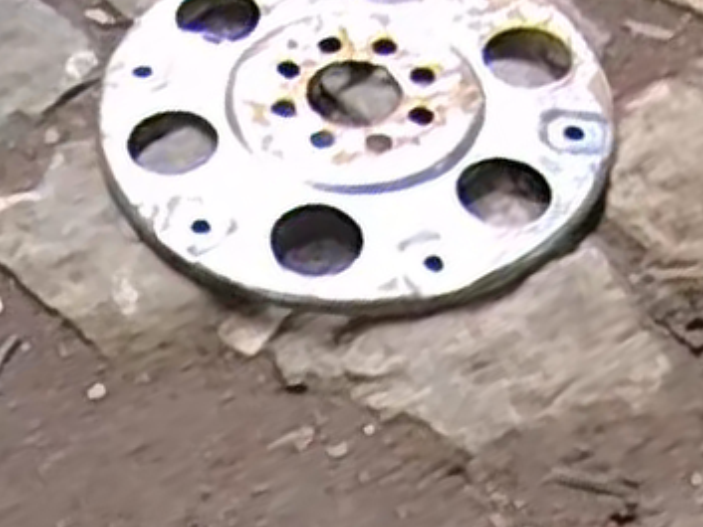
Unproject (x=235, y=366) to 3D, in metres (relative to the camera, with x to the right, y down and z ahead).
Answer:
(-0.055, 0.049, 0.672)

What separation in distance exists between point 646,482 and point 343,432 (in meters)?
0.138

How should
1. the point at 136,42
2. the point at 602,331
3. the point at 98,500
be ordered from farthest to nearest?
1. the point at 136,42
2. the point at 602,331
3. the point at 98,500

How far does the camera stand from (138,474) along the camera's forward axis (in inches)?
25.11

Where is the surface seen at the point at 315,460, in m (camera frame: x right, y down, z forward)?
(-0.016, 0.090, 0.645)

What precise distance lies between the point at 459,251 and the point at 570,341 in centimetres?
6.8

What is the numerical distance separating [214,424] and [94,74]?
0.225m

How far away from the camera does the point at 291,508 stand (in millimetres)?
630

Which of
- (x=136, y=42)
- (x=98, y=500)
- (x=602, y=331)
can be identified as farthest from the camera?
(x=136, y=42)

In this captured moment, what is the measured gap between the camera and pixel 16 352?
673mm

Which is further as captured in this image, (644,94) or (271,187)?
(644,94)

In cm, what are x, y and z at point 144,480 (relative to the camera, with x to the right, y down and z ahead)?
(-9.4, 9.9, 63.6)

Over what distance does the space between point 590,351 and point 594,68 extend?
0.166m

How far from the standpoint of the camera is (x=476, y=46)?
0.771m

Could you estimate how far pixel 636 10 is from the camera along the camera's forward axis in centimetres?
83.0

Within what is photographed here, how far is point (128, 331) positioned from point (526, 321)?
0.626ft

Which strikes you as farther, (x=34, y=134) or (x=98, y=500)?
(x=34, y=134)

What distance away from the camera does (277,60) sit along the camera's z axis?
76.0 cm

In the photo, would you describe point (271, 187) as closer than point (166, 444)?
No

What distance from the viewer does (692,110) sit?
2.525ft

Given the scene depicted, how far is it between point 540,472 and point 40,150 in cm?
31.0

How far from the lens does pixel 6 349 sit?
2.209 feet

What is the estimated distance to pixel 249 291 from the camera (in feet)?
2.243
